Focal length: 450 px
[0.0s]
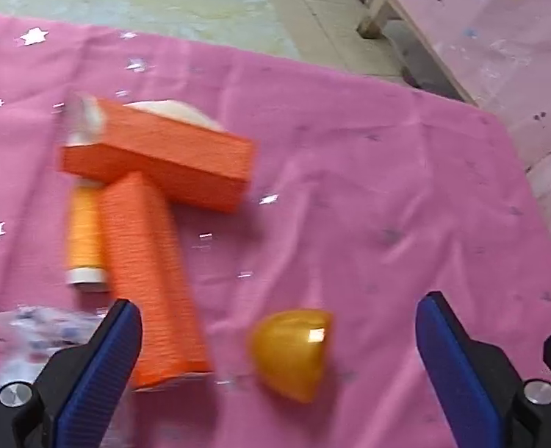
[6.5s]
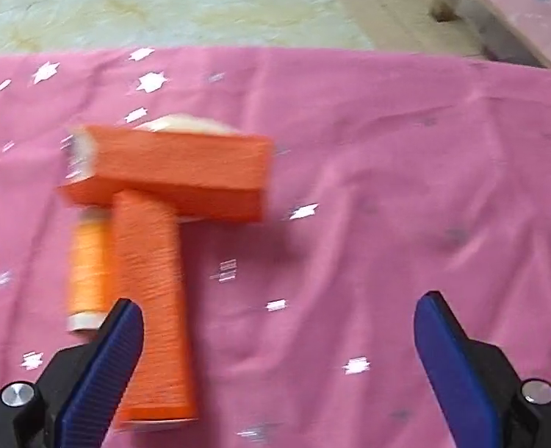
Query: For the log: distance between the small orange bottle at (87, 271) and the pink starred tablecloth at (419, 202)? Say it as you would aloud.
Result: sixteen centimetres
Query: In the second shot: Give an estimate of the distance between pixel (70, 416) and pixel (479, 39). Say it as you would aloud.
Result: one hundred eighty-six centimetres
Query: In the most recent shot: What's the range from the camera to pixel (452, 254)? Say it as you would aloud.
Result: twenty-one centimetres
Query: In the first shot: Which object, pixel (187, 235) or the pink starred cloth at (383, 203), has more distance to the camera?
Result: the pink starred cloth at (383, 203)
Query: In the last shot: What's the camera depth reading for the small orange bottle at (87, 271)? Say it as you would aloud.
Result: eighteen centimetres
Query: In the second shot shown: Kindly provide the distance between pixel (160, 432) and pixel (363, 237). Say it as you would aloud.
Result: twelve centimetres
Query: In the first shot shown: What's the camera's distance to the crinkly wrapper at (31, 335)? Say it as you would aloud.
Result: fourteen centimetres
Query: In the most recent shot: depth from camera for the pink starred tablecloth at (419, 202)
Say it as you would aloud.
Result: twenty-two centimetres
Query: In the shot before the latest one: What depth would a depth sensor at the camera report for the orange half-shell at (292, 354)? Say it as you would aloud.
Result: seventeen centimetres
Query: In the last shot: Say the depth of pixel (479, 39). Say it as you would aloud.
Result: one hundred fifty-four centimetres
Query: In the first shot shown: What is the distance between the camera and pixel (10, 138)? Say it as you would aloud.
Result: twenty-one centimetres
